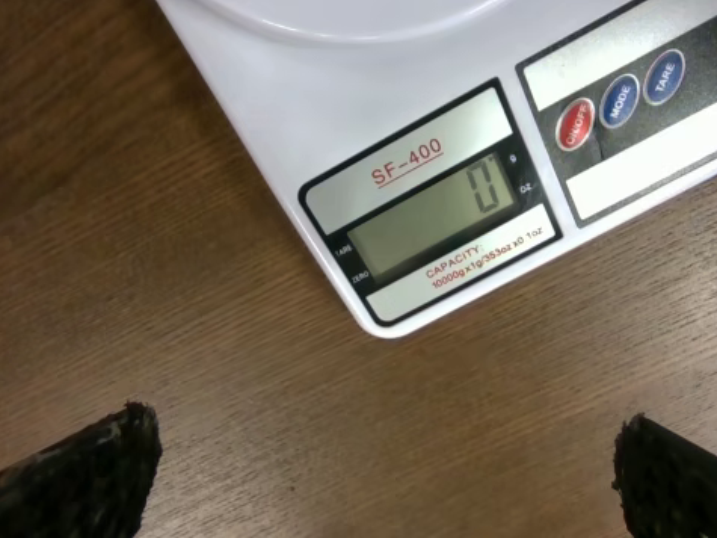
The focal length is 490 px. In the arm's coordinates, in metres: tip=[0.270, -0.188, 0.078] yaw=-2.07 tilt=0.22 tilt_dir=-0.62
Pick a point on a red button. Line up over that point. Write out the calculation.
Red button: at (574, 124)
Where the gripper would land: (387, 315)
Error right in the image ≈ 0.057 m
Error up in the image ≈ 0.063 m
Image right, in the arm's axes = (cos(yaw), sin(yaw)) = (cos(-2.07), sin(-2.07)) = (-0.479, -0.878)
Image up, in the arm's axes = (-sin(yaw), cos(yaw)) = (0.878, -0.479)
Move = error right · image right + error up · image up = 0.057 · (-0.479, -0.878) + 0.063 · (0.878, -0.479) = (0.028, -0.080) m
New position = tip + move = (0.270, -0.188) + (0.028, -0.080) = (0.298, -0.268) m
Distance to move = √(0.028² + (-0.080)²) = 0.085 m
Lined up already (within 0.02 m)? 0.085 ≥ 0.02, so no
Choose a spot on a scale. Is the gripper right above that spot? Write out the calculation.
Scale: at (471, 124)
Where the gripper would land: (387, 315)
Error right in the image ≈ 0.025 m
Error up in the image ≈ 0.063 m
Image right, in the arm's axes = (cos(yaw), sin(yaw)) = (cos(-2.07), sin(-2.07)) = (-0.479, -0.878)
Image up, in the arm's axes = (-sin(yaw), cos(yaw)) = (0.878, -0.479)
Move = error right · image right + error up · image up = 0.025 · (-0.479, -0.878) + 0.063 · (0.878, -0.479) = (0.043, -0.052) m
New position = tip + move = (0.270, -0.188) + (0.043, -0.052) = (0.313, -0.240) m
Distance to move = √(0.043² + (-0.052)²) = 0.067 m
Lined up (within 0.02 m)? 0.067 ≥ 0.02, so no
